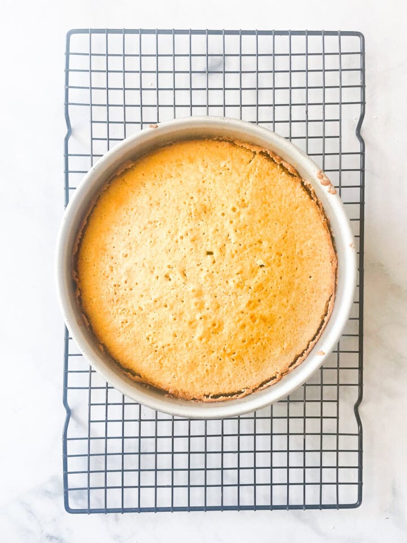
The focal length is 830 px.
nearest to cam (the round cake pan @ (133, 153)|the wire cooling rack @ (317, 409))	The round cake pan.
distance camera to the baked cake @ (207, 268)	66.0 cm.
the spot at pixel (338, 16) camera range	78.8 cm.
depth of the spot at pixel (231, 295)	66.0 cm.
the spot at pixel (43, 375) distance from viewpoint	79.8 cm.
